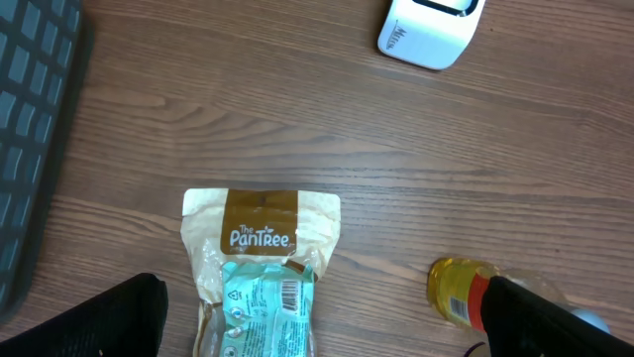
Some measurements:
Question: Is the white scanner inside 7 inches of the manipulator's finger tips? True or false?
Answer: false

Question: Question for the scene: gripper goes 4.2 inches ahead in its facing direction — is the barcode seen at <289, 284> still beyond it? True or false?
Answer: true

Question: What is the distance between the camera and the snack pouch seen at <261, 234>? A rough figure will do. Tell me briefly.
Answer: 12 inches from the camera.

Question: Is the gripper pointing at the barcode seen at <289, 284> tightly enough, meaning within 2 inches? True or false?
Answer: false

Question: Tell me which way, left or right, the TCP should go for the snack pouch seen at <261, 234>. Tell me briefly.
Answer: It's left for the snack pouch seen at <261, 234>.

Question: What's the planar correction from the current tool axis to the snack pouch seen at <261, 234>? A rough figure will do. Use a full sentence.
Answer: Move the gripper 2 inches to the left and 4 inches down.

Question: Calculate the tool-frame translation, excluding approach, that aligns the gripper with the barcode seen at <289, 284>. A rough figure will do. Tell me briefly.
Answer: You'd move 1 inch to the left and 5 inches down.

